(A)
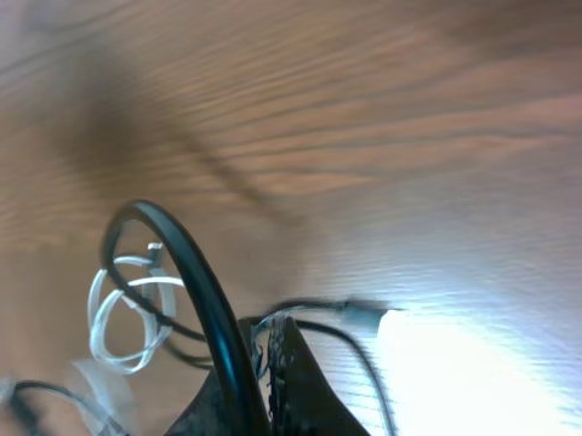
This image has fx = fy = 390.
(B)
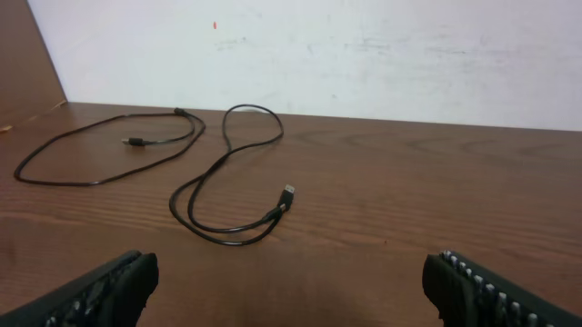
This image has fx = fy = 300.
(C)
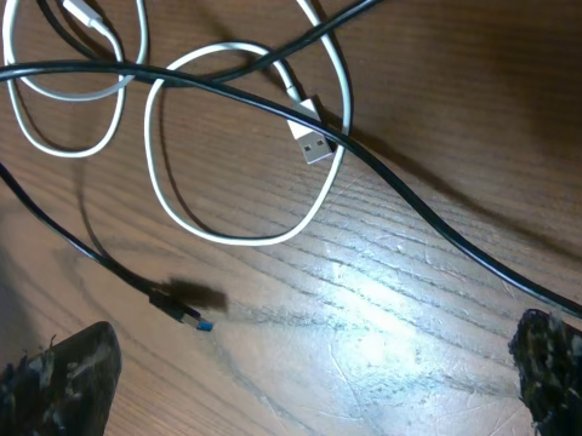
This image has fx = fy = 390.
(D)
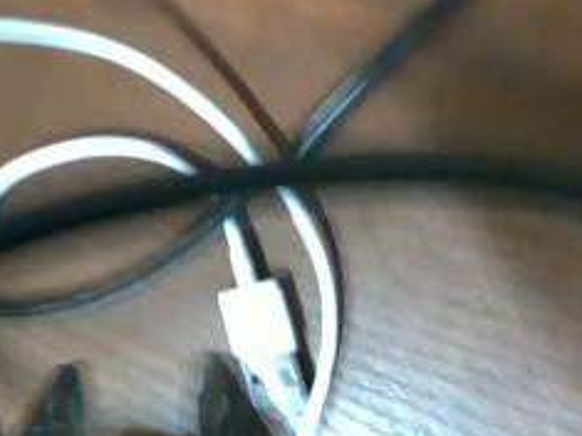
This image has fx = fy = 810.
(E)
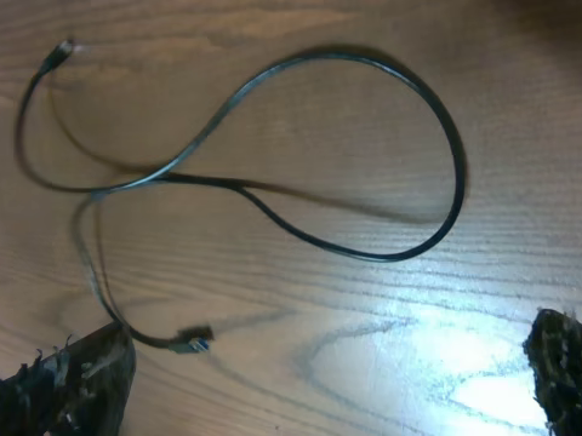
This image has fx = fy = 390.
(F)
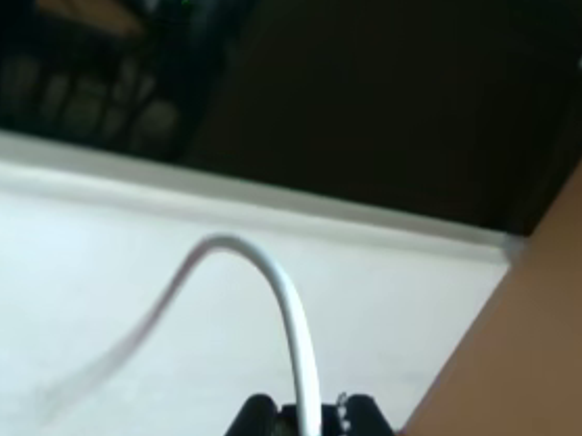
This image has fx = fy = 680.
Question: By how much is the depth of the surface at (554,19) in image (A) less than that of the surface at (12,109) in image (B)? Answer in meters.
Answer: 0.317 metres.

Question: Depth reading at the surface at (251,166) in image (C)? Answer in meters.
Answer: Approx. 0.192 metres.

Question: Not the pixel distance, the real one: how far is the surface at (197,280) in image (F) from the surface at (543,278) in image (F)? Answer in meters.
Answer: Approx. 0.582 metres.

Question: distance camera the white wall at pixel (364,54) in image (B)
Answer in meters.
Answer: Approx. 0.544 metres.

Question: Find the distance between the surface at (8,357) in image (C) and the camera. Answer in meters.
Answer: Approx. 0.320 metres.

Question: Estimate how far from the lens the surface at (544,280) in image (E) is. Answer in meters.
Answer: Approx. 0.192 metres.

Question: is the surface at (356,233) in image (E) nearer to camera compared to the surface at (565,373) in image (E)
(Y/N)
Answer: N.

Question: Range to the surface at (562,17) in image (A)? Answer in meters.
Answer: Approx. 0.216 metres.

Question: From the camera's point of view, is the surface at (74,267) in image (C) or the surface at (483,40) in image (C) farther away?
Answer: The surface at (74,267) in image (C).

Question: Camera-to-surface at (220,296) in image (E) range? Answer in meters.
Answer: Approx. 0.306 metres.

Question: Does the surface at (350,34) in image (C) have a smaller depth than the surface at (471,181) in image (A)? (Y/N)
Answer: Y.

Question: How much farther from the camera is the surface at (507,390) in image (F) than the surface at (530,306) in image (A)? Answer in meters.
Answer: 0.805 metres.

